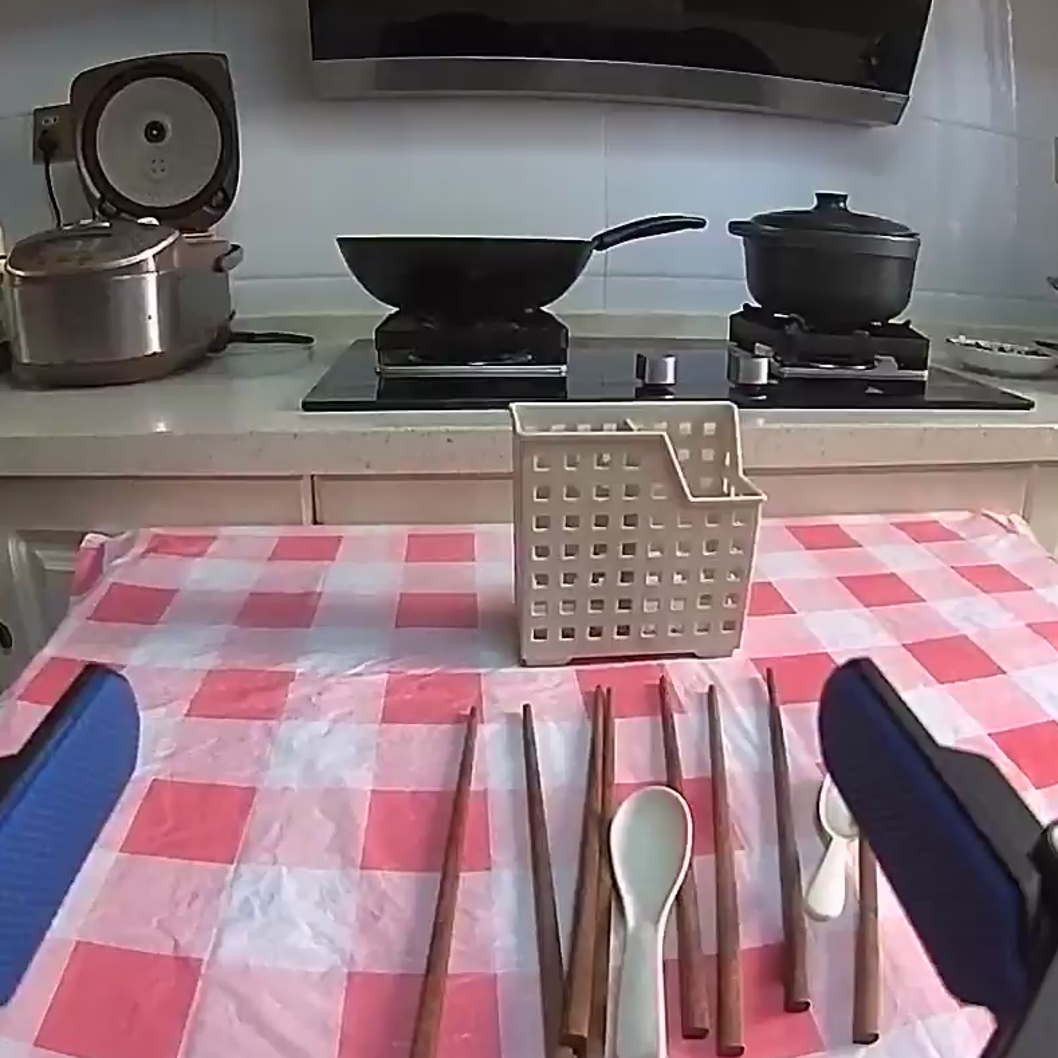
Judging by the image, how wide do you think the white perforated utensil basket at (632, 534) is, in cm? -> 15 centimeters
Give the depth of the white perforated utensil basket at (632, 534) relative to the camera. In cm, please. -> 47 centimeters
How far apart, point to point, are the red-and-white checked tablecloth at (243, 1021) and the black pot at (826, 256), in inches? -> 36 inches
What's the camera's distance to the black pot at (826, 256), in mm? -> 886 millimeters
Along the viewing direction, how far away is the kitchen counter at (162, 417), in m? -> 0.74 meters
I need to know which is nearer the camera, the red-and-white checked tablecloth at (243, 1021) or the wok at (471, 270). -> The red-and-white checked tablecloth
